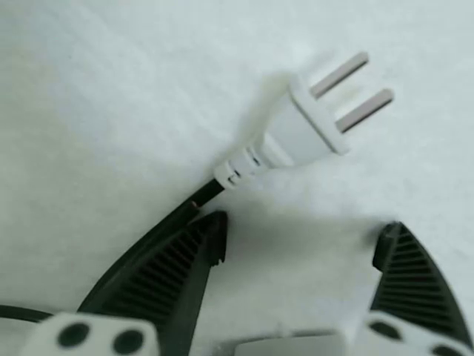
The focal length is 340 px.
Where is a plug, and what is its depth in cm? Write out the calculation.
Pixel: (304, 131)
Opposite edges: (275, 103), (331, 152)
Size in pixels = √((331 - 275)² + (152 - 103)²) = 74 px
Physical size ≈ 2.0 cm
Depth = focal length · physical size / size in pixels = 340 · 2.0 / 74 = 9.2 cm
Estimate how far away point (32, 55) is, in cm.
9.2
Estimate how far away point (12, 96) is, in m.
0.10
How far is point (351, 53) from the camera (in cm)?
8.9
